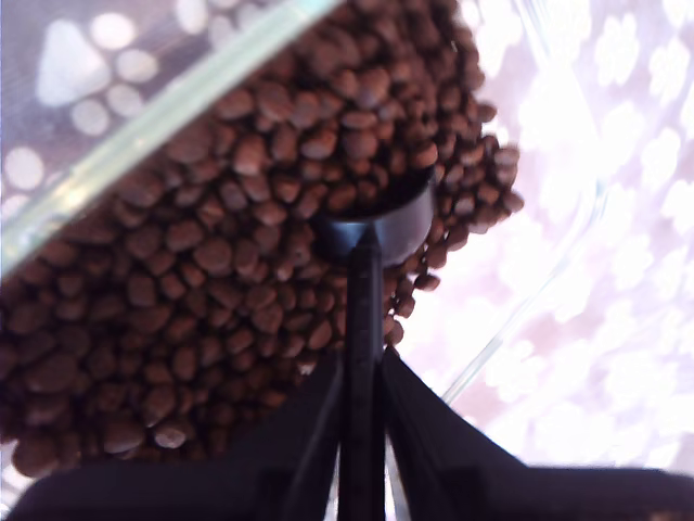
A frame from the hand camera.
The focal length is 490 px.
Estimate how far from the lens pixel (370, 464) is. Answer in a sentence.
The distance between the camera and pixel (370, 464) comes out to 10.7 centimeters.
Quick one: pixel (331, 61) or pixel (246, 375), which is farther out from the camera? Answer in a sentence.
When pixel (246, 375) and pixel (331, 61) are compared by camera distance, the farther is pixel (246, 375).
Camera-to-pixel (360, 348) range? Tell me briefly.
The depth of pixel (360, 348) is 12.0 centimeters.
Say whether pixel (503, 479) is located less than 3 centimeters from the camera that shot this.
no
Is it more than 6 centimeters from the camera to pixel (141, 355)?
yes
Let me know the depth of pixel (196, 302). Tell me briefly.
The camera is separated from pixel (196, 302) by 13.3 centimeters.
